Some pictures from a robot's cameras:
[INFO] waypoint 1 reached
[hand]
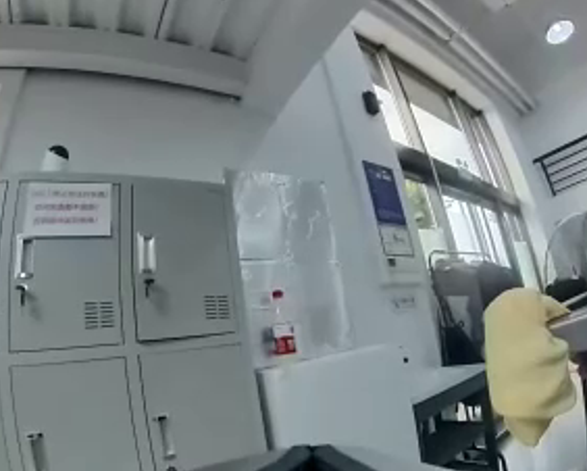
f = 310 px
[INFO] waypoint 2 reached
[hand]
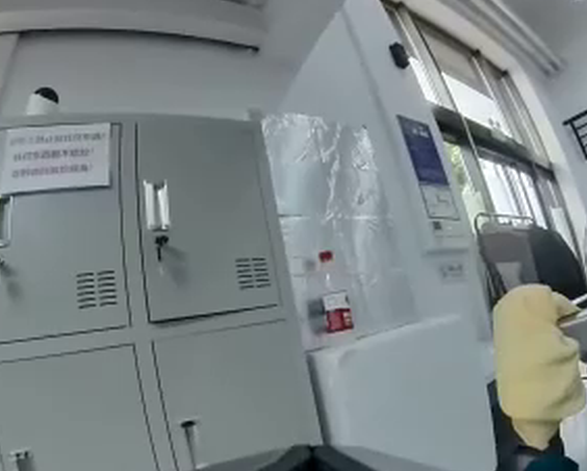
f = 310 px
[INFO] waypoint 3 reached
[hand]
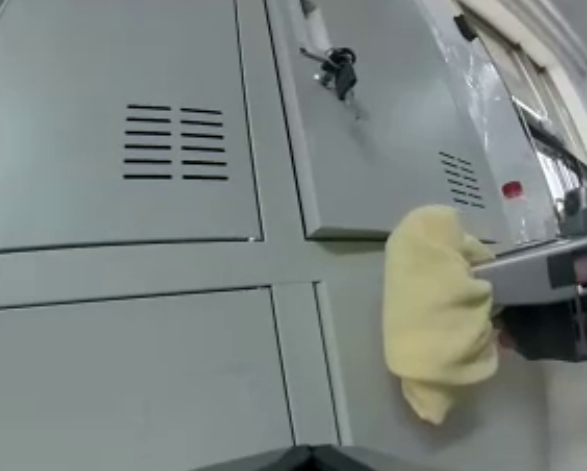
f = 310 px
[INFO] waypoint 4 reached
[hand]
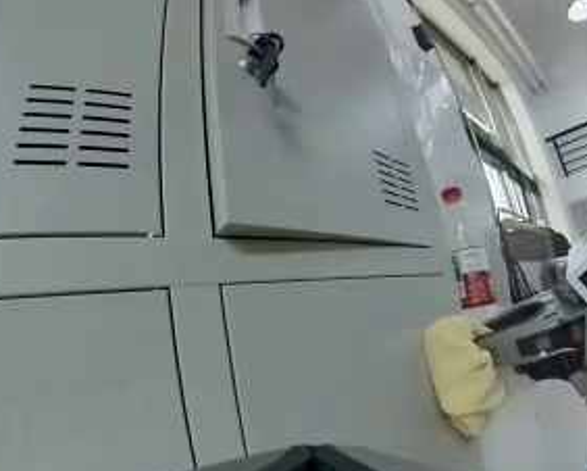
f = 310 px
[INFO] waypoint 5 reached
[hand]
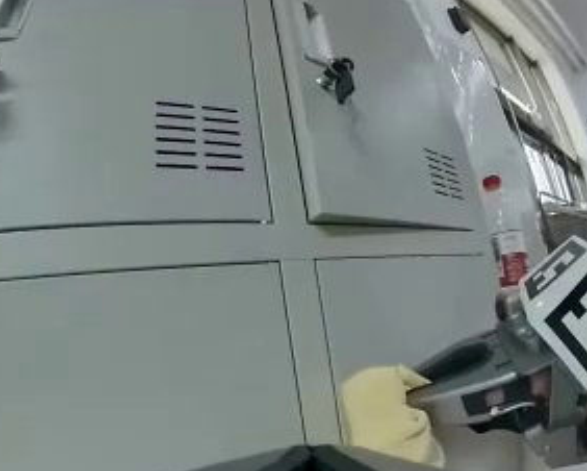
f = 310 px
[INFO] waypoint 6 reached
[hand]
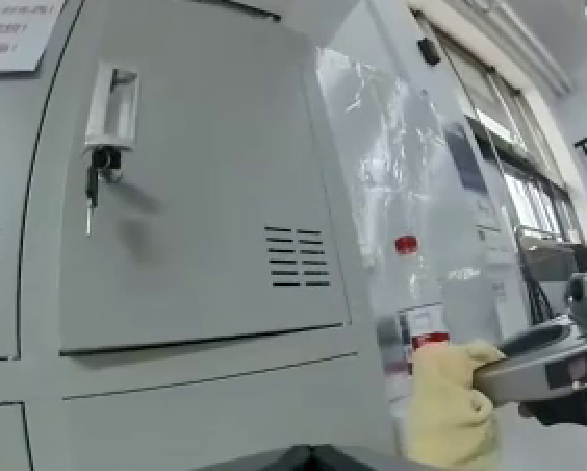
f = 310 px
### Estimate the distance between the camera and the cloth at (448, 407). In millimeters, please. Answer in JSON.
{"value_mm": 178}

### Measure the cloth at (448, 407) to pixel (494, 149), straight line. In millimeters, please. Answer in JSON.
{"value_mm": 3082}

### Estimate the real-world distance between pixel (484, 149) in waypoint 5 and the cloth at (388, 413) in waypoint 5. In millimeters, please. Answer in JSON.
{"value_mm": 641}

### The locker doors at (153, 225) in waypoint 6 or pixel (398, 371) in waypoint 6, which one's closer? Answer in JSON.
{"value": "locker doors at (153, 225) in waypoint 6"}

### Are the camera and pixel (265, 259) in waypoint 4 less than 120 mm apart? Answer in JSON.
{"value": false}

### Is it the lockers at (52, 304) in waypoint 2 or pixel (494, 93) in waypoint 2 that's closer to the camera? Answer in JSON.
{"value": "lockers at (52, 304) in waypoint 2"}

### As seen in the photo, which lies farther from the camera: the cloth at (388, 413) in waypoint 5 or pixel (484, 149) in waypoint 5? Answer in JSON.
{"value": "pixel (484, 149) in waypoint 5"}

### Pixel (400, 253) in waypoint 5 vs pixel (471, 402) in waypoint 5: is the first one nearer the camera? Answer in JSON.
{"value": false}

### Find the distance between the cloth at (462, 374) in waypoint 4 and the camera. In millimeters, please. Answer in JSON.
{"value_mm": 252}

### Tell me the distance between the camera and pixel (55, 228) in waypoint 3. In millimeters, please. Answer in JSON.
{"value_mm": 158}

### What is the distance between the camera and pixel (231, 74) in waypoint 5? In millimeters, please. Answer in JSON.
{"value_mm": 278}

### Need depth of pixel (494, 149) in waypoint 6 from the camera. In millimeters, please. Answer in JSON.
{"value_mm": 2572}

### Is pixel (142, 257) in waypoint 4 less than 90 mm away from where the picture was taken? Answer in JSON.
{"value": false}

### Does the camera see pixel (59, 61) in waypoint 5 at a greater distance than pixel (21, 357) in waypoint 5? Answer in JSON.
{"value": true}

